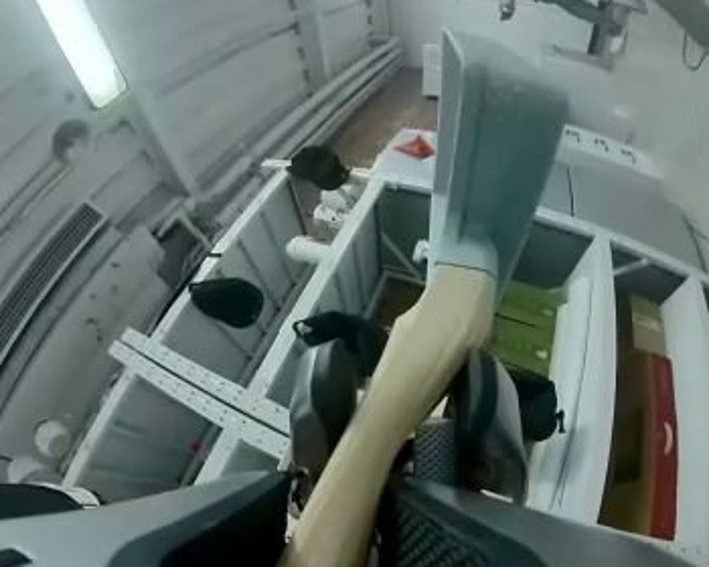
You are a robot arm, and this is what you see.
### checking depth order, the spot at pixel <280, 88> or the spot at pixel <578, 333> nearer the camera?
spot at pixel <578, 333>

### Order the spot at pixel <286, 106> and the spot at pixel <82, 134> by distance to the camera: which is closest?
spot at pixel <82, 134>

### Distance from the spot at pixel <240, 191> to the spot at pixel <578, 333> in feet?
6.7

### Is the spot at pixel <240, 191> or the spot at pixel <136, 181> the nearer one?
spot at pixel <136, 181>

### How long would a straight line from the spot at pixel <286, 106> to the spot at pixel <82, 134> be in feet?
7.0

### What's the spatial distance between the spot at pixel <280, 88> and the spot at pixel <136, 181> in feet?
5.4

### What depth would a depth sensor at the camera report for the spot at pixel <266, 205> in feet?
4.2

